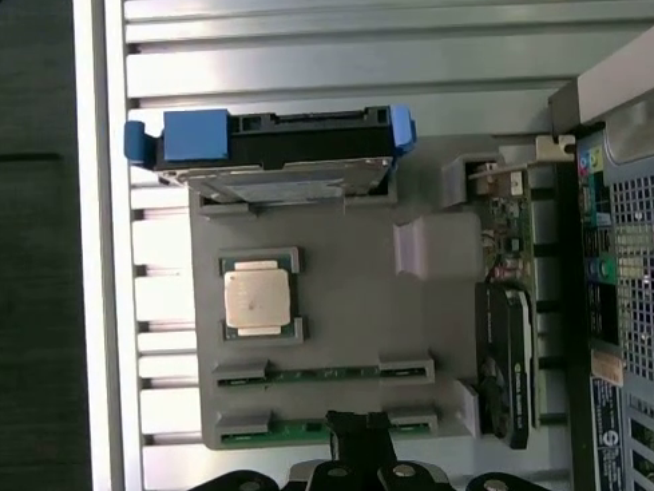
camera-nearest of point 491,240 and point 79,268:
Point 491,240.
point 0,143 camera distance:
124.6 centimetres.
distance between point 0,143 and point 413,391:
126.4 centimetres.
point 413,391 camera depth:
36.2 centimetres.
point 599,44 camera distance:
36.9 centimetres.
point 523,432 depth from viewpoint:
29.3 centimetres.
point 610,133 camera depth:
31.2 centimetres.
